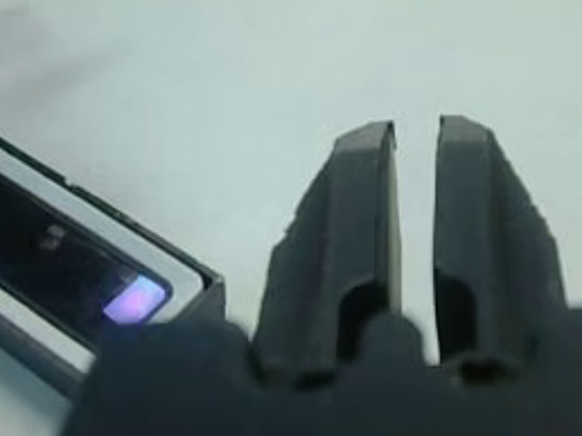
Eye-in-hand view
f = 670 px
From the camera's viewpoint, the farther of the spot at pixel (219, 247) and the spot at pixel (571, 154) is the spot at pixel (571, 154).
